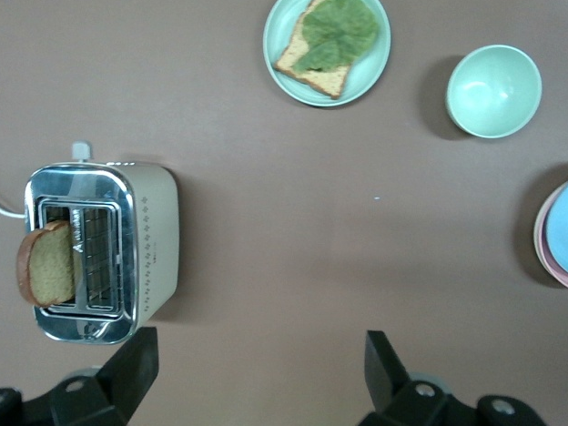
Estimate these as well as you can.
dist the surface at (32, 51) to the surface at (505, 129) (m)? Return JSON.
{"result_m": 0.801}
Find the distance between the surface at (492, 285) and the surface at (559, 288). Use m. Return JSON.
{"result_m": 0.113}
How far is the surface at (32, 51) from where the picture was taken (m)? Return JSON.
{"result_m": 0.611}
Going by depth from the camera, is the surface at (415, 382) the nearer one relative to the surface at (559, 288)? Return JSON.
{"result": true}
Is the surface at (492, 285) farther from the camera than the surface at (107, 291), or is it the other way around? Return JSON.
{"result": "surface at (492, 285)"}
